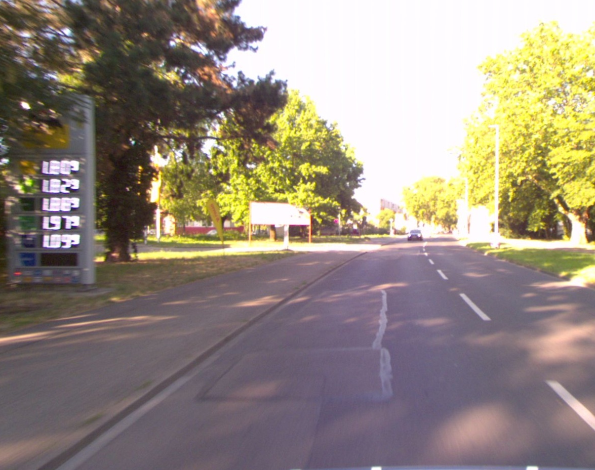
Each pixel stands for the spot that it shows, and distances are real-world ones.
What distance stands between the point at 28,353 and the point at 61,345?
0.42 meters

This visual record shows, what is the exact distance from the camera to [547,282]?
11.4m

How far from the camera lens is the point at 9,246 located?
10878mm

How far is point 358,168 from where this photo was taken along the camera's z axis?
49161mm

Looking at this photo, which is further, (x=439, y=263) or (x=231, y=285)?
(x=439, y=263)

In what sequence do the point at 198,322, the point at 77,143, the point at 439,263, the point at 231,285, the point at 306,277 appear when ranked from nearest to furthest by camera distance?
the point at 198,322 < the point at 77,143 < the point at 231,285 < the point at 306,277 < the point at 439,263

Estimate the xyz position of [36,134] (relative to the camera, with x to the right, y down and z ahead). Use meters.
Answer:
(-5.19, -2.07, 10.64)

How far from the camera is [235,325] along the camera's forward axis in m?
7.91

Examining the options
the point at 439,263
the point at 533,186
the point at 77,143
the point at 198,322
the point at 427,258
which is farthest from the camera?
the point at 533,186

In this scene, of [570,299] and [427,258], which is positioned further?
[427,258]

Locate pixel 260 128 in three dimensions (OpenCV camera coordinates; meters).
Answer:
(-0.93, -3.21, 14.36)

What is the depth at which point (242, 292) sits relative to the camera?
11.7 meters

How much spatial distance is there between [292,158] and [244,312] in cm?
2900

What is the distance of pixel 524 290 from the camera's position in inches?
390

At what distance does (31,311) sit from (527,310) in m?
8.94

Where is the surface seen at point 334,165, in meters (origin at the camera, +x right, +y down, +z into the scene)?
(3.67, -5.96, 39.84)

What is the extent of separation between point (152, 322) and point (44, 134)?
5.02 metres

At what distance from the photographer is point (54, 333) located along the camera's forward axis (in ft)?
24.9

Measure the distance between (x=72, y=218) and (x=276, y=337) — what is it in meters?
5.77

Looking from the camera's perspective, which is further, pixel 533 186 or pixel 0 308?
pixel 533 186

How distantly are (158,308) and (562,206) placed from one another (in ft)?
146

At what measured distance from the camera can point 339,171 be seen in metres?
46.5

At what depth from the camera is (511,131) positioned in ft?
116
